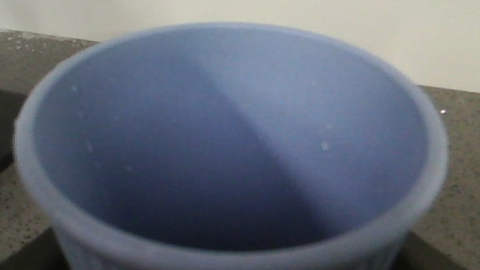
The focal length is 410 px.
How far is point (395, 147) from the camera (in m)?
0.088
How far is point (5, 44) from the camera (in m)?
0.406
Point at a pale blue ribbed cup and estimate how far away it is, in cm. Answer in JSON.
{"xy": [227, 173], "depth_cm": 13.5}
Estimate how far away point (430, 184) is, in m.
0.069
